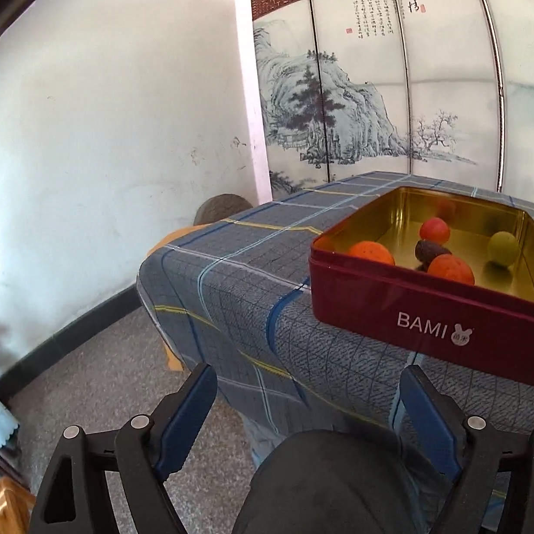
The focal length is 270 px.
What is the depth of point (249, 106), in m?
1.460
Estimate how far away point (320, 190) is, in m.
0.536
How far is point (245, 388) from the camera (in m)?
0.358
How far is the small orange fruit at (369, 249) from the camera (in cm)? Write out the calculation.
Real span ≈ 3.0 cm
Endpoints: (352, 246), (392, 255)
Apparent span = √((392 - 352)² + (255 - 246)²) = 41 px
Depth = focal length × real span / apparent span = 270 × 3.0 / 41 = 19.8 cm
